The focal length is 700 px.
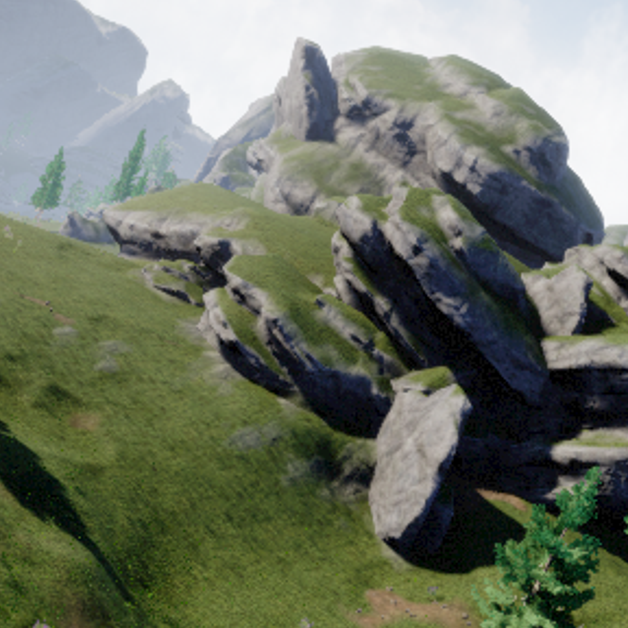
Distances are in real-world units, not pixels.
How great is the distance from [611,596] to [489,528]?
6.87 metres

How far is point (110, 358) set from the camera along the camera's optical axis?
42163 millimetres

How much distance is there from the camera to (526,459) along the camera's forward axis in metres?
45.4

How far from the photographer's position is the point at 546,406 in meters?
46.0

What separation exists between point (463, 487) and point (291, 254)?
22.6m

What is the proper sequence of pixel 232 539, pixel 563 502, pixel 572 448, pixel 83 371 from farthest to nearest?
pixel 572 448
pixel 83 371
pixel 232 539
pixel 563 502

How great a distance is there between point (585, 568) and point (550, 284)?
2791 cm

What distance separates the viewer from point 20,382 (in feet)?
120

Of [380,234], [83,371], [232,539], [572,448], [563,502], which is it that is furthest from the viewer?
[380,234]

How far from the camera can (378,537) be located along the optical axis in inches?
1571

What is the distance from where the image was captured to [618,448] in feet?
135

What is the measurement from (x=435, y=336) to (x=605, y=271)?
47.9 feet

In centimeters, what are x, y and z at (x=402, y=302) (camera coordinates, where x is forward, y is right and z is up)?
(4866, 610, 102)

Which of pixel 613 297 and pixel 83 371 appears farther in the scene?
pixel 613 297

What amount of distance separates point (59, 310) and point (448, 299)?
24.7 metres

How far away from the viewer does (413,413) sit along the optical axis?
4313 cm

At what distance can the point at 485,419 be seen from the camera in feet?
156

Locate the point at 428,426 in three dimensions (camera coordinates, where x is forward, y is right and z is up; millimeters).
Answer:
(41018, 6539, -6245)

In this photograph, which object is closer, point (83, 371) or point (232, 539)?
point (232, 539)

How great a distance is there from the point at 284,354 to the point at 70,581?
74.3 feet

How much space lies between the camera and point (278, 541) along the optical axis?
120 ft

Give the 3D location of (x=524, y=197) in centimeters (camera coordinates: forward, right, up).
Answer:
(6742, 2047, 1158)

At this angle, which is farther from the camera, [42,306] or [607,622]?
[42,306]
